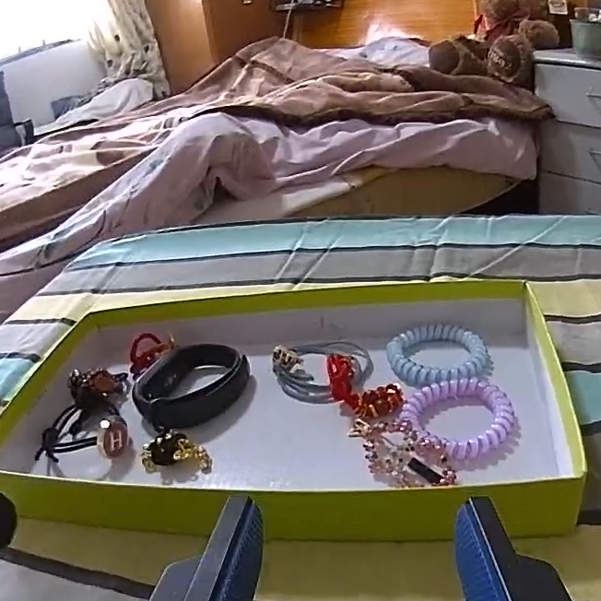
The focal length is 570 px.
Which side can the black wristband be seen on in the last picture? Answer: left
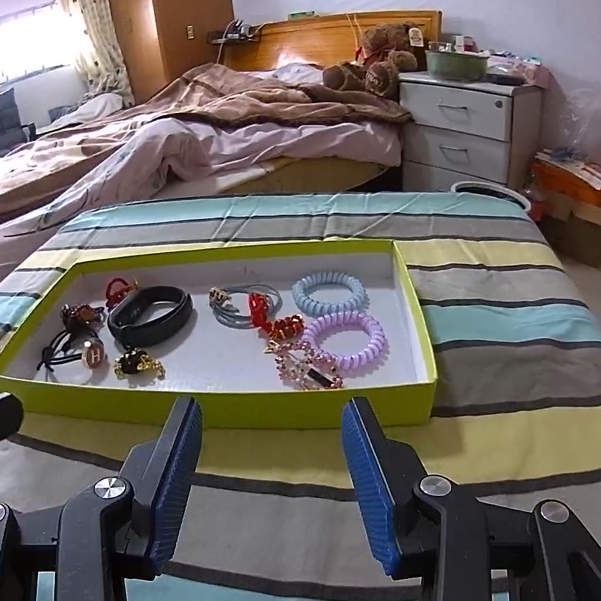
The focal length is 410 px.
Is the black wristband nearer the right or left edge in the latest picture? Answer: left
